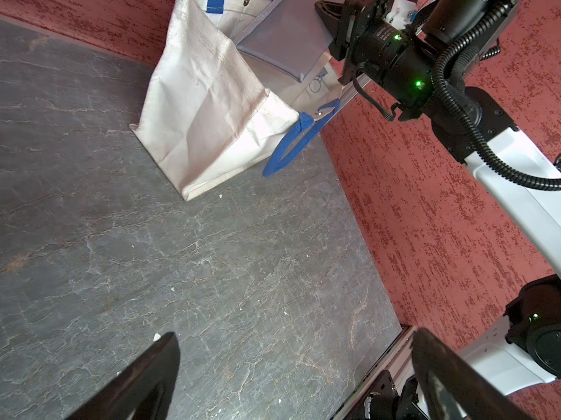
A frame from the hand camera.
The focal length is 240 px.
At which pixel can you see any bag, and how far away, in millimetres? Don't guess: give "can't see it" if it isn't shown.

(199, 116), 356 millimeters

